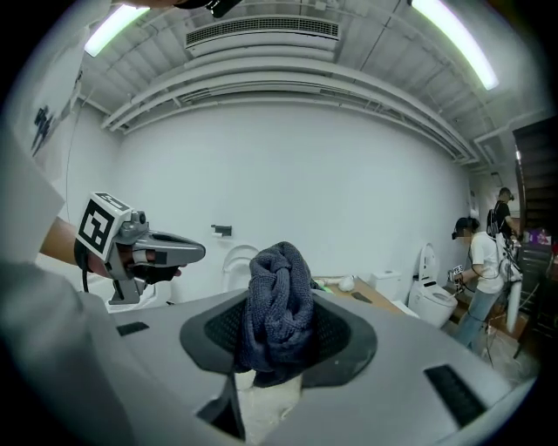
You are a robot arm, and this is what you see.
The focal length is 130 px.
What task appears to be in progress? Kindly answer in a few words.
Handling a cloth, possibly for cleaning.
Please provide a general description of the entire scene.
The wide-angle view shows a white-walled room with exposed pipes along the ceiling and white toilets in the background. A bunched dark blue cloth is at the centre of the foreground, and another gripper bearing a black-and-white marker is on the left. People are standing on the right side of the room.
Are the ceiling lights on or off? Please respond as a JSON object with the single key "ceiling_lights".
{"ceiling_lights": "on"}
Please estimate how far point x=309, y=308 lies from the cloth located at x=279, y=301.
Looks like 0.8 inches.
